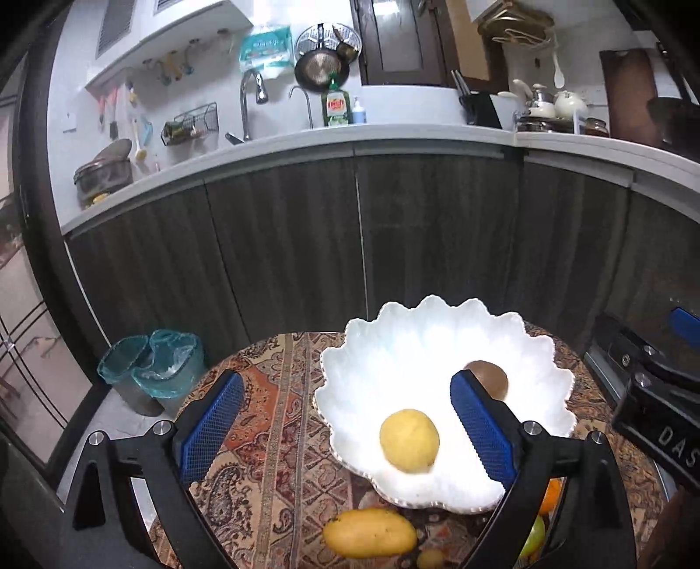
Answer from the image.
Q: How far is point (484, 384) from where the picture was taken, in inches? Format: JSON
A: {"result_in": 10.1}
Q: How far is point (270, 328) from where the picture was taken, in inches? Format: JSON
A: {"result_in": 32.9}
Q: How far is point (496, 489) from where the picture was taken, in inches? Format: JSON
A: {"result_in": 6.5}
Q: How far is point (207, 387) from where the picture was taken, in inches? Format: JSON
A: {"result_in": 13.4}
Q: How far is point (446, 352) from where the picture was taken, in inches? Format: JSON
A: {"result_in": 13.8}
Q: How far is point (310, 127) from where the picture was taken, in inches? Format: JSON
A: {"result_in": 37.5}
